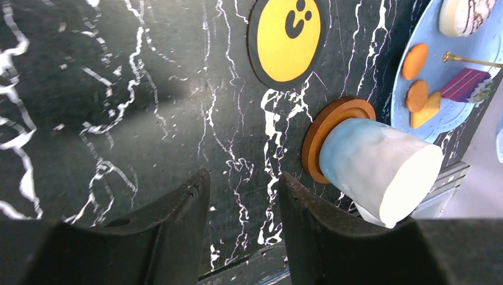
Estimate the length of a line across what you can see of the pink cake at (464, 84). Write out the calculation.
True size: about 3.6 cm
Opposite edges: (456, 76), (473, 93)
Apparent size = sqrt((473 - 456)^2 + (93 - 76)^2) = 24 px
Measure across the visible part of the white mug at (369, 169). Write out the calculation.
True size: about 11.6 cm
Opposite edges: (321, 150), (427, 193)
Apparent size = sqrt((427 - 321)^2 + (193 - 150)^2) = 114 px
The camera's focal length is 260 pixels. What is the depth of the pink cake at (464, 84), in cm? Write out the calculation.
Depth = focal length * true size / apparent size = 260 * 3.6 / 24 = 39.0 cm
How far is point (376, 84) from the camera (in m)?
0.31
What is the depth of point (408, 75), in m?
0.31
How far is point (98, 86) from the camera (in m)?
0.17
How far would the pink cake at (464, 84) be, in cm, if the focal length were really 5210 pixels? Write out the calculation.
Depth = focal length * true size / apparent size = 5210 * 3.6 / 24 = 781.5 cm
